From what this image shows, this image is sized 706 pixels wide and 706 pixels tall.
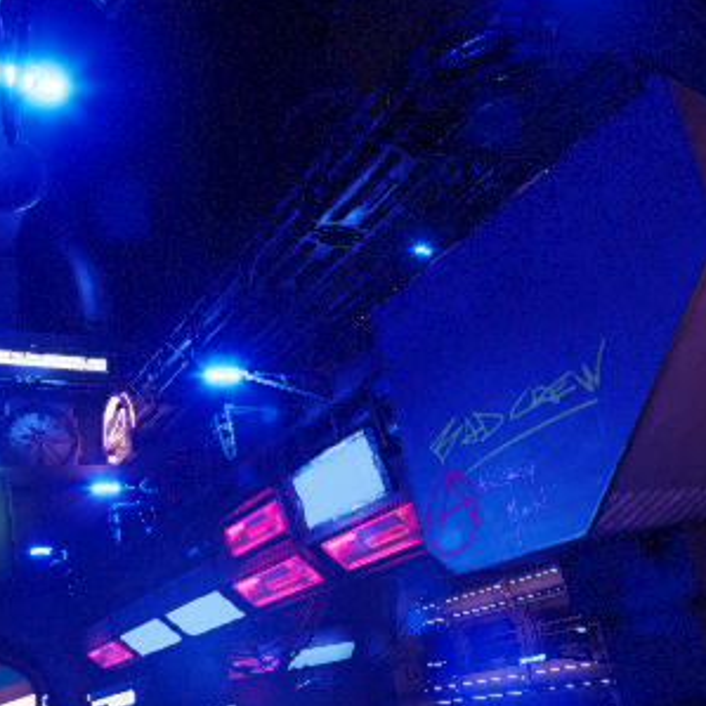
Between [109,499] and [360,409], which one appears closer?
[360,409]

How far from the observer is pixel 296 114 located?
192ft

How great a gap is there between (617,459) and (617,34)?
471 inches

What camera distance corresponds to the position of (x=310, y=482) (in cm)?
1842

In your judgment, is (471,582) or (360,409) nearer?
(360,409)

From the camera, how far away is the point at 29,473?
35.5m

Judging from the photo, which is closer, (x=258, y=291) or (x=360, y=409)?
(x=360, y=409)

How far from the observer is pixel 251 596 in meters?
22.3

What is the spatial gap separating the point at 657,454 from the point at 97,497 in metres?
31.0

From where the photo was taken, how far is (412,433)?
15.9 meters

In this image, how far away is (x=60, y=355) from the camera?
40530 millimetres

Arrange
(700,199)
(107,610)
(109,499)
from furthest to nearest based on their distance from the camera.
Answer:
(109,499) → (107,610) → (700,199)

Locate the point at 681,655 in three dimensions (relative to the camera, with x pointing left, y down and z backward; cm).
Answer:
(-632, 585, -1385)

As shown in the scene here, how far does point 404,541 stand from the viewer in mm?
17326

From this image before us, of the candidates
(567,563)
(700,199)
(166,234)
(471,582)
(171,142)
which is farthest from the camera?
(171,142)

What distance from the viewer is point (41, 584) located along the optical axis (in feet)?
105

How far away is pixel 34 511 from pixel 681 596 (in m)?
30.4

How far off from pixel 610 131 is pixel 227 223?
5344cm

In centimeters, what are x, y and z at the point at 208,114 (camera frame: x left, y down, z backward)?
(1218, -1902, -6812)

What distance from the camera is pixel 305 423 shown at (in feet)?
63.7

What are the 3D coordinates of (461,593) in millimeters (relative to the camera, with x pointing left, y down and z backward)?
(-6091, 13665, -40823)

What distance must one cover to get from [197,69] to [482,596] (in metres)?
52.1

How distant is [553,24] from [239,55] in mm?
46014
